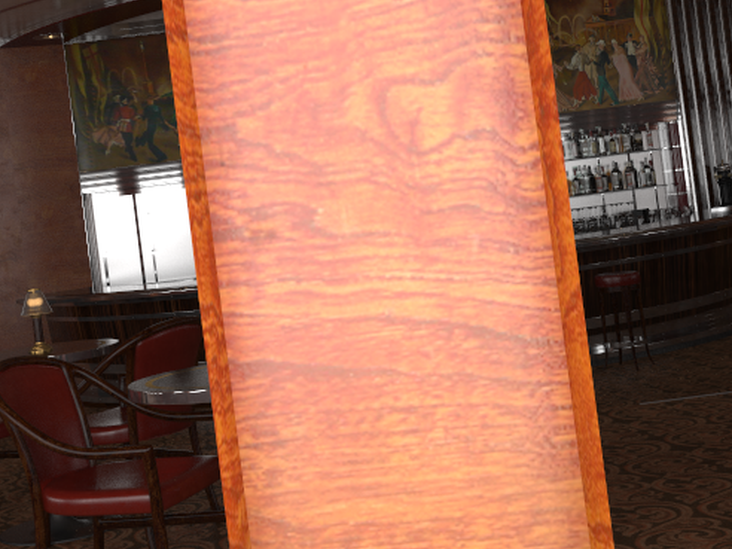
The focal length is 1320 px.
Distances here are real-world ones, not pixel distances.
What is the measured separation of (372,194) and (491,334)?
8.9 inches

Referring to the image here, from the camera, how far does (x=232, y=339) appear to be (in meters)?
1.67

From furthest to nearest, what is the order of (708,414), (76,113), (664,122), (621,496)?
(664,122) > (76,113) > (708,414) > (621,496)

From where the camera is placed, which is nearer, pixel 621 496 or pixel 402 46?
pixel 402 46

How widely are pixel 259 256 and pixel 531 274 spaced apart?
338 mm

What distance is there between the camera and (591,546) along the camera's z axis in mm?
1674

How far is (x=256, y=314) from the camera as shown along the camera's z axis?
1.67 metres

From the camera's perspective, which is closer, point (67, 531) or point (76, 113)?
point (67, 531)

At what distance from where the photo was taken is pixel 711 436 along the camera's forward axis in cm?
575

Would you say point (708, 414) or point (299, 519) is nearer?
point (299, 519)

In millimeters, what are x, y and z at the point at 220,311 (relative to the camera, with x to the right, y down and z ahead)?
(-183, 47, 1658)

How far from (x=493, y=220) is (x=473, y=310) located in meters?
0.11

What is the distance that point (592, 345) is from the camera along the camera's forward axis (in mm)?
11276

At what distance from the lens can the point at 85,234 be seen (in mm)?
13229

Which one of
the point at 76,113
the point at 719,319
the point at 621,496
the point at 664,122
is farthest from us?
the point at 664,122

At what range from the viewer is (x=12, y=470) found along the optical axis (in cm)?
674

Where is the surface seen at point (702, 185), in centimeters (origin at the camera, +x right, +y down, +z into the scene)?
(345, -93, 1400)

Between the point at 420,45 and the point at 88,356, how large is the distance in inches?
142

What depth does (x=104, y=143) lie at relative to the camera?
13.3 metres

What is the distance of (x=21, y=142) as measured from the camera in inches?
509

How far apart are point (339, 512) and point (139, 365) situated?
10.4 ft

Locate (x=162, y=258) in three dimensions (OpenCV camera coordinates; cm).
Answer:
(-211, -17, 1362)

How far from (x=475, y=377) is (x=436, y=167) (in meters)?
0.26
